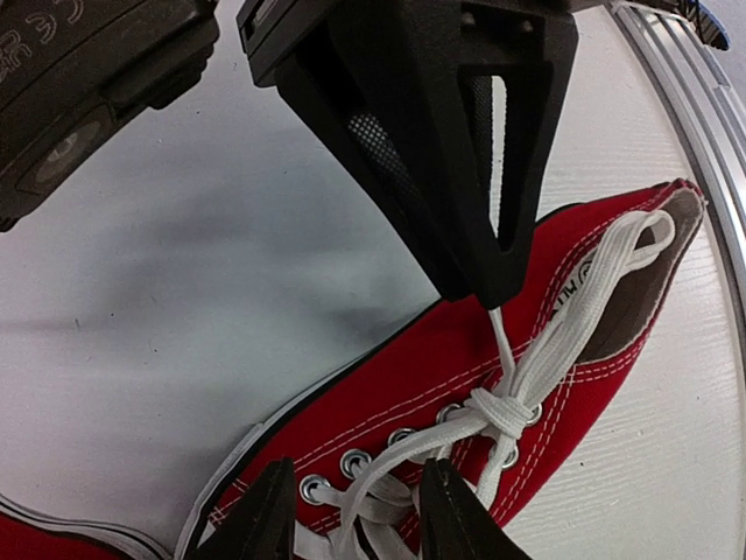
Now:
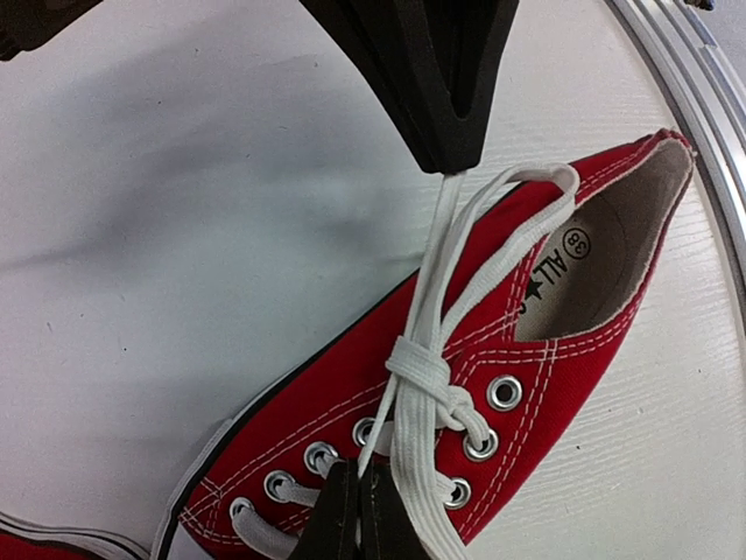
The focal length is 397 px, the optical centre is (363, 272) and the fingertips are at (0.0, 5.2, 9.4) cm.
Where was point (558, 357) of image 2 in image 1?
[576, 381]
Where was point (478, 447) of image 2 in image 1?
[504, 457]
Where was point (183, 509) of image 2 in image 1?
[214, 508]
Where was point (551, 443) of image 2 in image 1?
[563, 459]
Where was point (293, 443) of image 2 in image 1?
[329, 450]
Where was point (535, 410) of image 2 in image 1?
[552, 427]
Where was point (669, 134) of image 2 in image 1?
[684, 184]
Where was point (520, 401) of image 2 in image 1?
[540, 419]
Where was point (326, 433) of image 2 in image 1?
[362, 441]
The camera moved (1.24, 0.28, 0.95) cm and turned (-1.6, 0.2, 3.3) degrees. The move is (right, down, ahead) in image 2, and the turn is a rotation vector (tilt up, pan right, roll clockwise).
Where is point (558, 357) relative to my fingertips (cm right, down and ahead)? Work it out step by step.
Match in image 1: (576, 381)
Lens distortion: too large to triangulate
Estimated depth: about 9.7 cm
Right of the camera: about 5.3 cm
Down from the camera: about 2.3 cm
Offset = (right, down, depth) - fingertips = (5.3, 2.3, 9.7) - (0.0, 5.2, 9.4) = (5.3, -2.9, 0.3) cm
Would closing now pinch that exact spot? no
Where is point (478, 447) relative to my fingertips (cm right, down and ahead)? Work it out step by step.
Match in image 1: (504, 457)
Lens distortion: too large to triangulate
Estimated depth: about 9.5 cm
Right of the camera: about 3.0 cm
Down from the camera: about 4.6 cm
Offset = (right, down, depth) - fingertips = (3.0, 4.6, 9.5) - (0.0, 5.2, 9.4) = (3.0, -0.6, 0.1) cm
Would closing now pinch that exact spot? maybe
